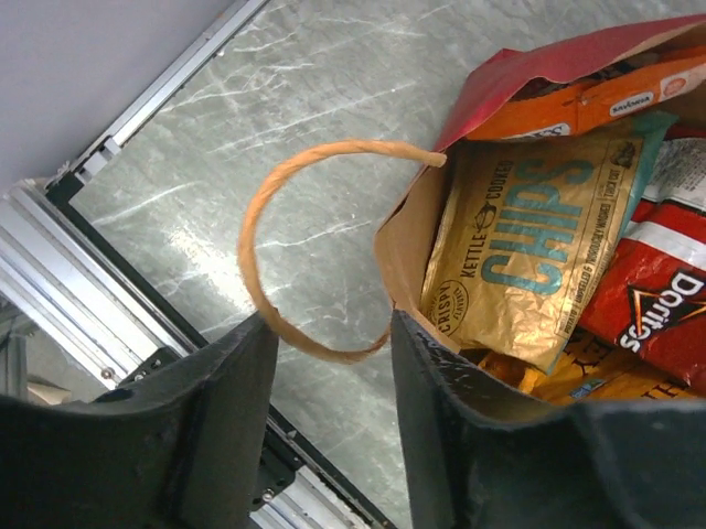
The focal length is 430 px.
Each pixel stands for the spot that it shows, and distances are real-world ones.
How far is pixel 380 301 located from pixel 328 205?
10.6 centimetres

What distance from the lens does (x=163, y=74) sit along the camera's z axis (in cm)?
38.3

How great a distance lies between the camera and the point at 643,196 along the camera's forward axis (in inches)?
11.70

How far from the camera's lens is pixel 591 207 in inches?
11.54

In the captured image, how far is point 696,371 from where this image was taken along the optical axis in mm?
226

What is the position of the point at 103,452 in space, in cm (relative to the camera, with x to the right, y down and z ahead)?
(-2.8, 2.1, 4.8)

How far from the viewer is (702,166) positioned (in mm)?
279

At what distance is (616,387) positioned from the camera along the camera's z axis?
0.864 ft

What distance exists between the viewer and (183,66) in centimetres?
37.9

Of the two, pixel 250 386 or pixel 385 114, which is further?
pixel 385 114

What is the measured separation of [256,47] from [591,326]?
1.134 ft

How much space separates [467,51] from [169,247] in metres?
0.327

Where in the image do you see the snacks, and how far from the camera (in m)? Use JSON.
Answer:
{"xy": [530, 254], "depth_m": 0.294}

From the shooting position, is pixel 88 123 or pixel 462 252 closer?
pixel 462 252

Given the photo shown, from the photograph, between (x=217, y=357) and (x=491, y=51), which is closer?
(x=217, y=357)

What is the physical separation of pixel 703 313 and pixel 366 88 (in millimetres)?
299

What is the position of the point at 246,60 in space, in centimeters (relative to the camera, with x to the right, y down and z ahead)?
(-9.2, -18.2, 37.7)

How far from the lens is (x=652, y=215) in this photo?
283mm
